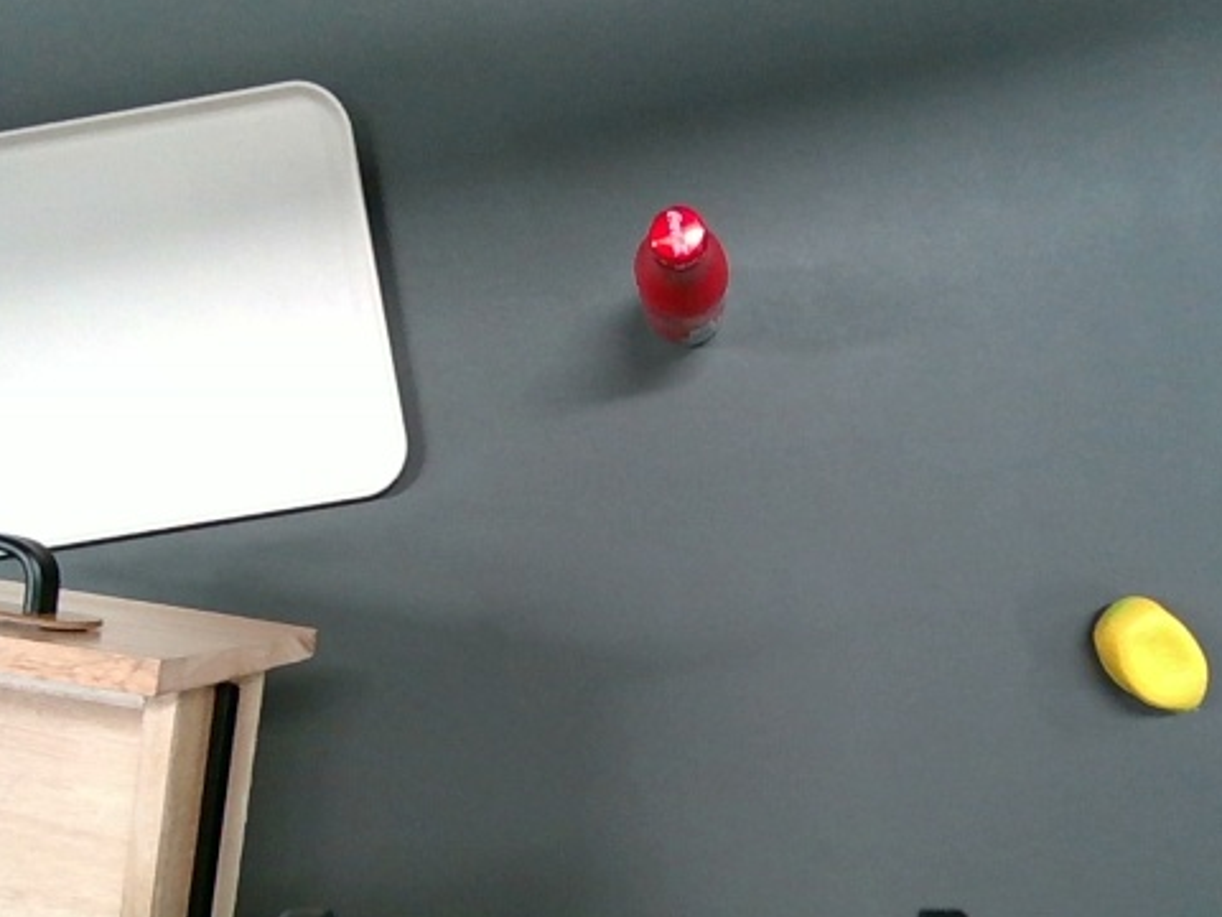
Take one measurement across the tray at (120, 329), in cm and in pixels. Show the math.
Physical size ≈ 26.9 cm
Edge pixels: (72, 124), (140, 531)
Size in pixels = sqrt((140 - 72)^2 + (531 - 124)^2) = 413 px
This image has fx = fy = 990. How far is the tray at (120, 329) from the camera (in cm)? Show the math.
Distance from the camera = focal length * physical size / size in pixels = 990 * 26.9 / 413 = 64.5 cm
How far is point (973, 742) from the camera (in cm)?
67.0
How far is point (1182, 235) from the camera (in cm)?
64.0
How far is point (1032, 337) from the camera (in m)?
0.65
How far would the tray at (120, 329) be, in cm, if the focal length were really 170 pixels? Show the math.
Distance from the camera = focal length * physical size / size in pixels = 170 * 26.9 / 413 = 11.1 cm
